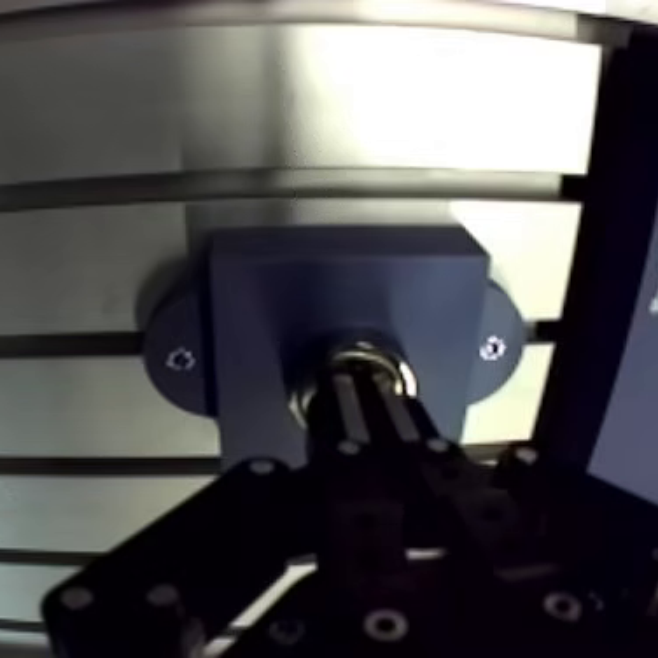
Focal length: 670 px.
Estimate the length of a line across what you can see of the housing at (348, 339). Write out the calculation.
Actual size ~ 11.8 cm
Opposite edges: (142, 355), (524, 327)
Size in the image = sqrt((524 - 142)**2 + (355 - 327)**2) = 383 px
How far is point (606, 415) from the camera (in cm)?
18.7
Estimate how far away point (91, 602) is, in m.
0.093
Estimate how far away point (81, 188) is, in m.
0.191
